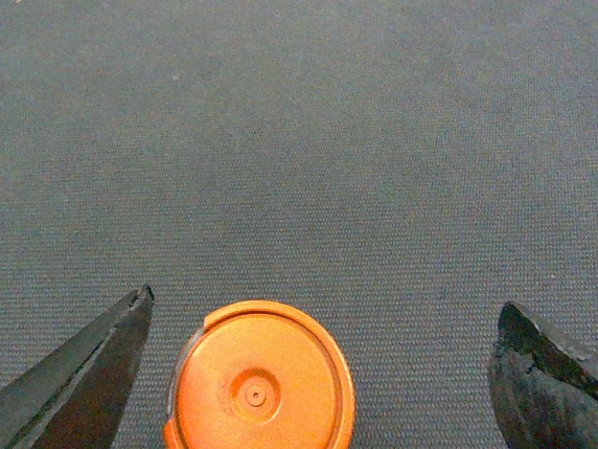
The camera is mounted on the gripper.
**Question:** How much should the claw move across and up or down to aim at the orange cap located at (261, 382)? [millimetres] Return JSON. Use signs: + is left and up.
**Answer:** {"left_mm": 11, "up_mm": -15}

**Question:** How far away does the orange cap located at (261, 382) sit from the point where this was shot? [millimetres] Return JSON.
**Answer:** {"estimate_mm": 99}

